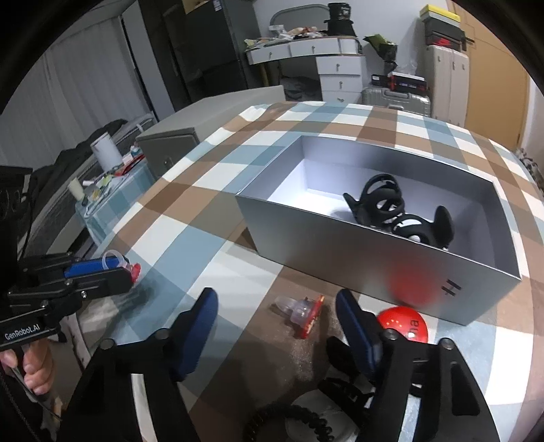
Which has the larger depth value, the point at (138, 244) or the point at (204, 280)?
The point at (138, 244).

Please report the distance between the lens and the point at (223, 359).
Approx. 12.1 centimeters.

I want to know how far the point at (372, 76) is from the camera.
Approx. 100.4 centimeters.

